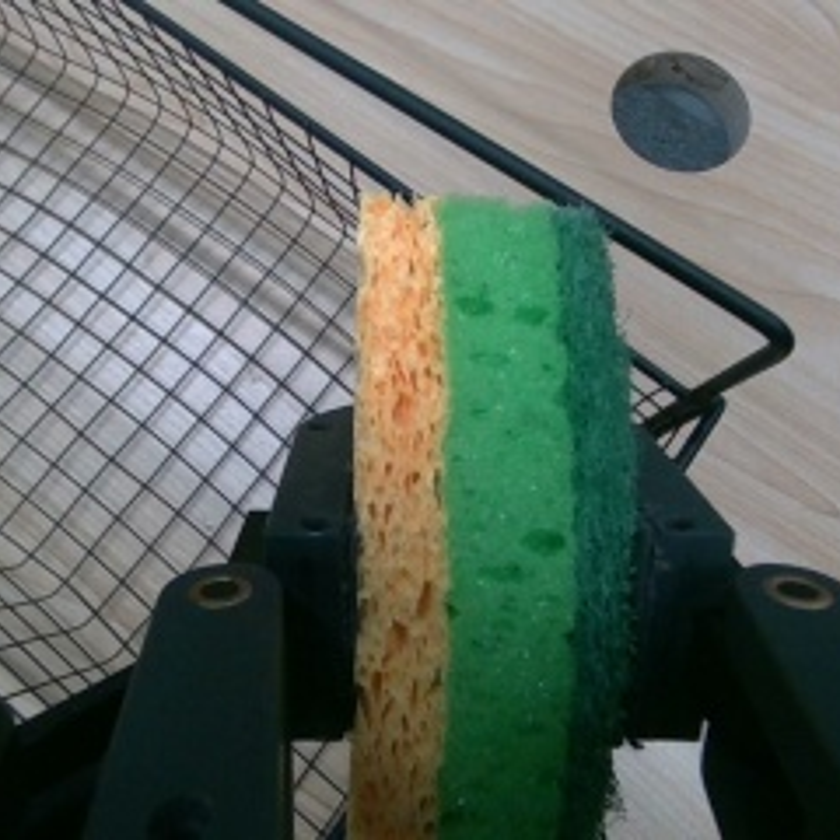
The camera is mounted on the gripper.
Operator: If the robot turns its camera a little to the right, does the round grey cap located at (680,110) move toward the middle of the view?
A. yes
B. no
Robot: A
Operator: For the round grey cap located at (680,110) to come late in a sideways sweep across the picture, which side should the sweep start on, left or right?
A. right
B. left
Robot: B
